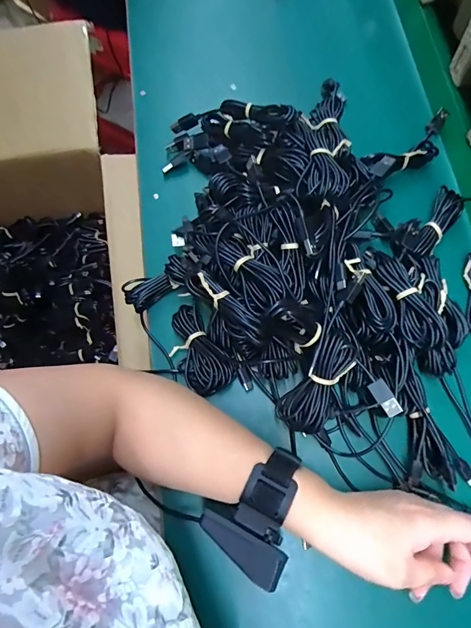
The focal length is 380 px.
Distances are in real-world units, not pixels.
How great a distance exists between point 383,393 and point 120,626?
23.5 cm

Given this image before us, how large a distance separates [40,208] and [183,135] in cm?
30.3

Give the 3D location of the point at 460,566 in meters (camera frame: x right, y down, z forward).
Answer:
(0.170, 0.191, 0.291)

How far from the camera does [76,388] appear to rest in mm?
298

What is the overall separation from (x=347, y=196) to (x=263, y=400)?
20.8 centimetres

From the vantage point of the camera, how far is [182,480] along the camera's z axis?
0.31 m

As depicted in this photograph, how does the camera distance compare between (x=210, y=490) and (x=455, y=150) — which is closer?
(x=210, y=490)

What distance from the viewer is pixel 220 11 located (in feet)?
2.31

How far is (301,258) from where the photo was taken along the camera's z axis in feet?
1.12

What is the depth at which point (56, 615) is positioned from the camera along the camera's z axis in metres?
0.17

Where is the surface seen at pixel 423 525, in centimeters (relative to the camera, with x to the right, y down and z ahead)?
(13.1, 14.7, 26.7)

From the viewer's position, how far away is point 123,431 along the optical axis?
30.2 cm

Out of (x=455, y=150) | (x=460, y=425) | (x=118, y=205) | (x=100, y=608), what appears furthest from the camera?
(x=118, y=205)

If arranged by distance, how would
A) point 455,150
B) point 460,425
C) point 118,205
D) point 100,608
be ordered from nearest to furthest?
point 100,608 → point 460,425 → point 455,150 → point 118,205

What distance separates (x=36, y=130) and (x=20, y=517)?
0.64 m

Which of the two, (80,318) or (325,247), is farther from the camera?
(80,318)

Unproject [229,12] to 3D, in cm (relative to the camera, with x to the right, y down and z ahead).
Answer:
(-1.1, -56.3, 71.6)

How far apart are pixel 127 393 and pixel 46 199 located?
421 millimetres

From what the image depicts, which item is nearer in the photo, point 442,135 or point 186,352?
point 186,352

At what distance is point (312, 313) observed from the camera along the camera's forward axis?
12.94 inches

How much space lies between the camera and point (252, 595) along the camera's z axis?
32.4cm

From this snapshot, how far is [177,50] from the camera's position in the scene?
2.354 ft

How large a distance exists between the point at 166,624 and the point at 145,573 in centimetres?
2.8
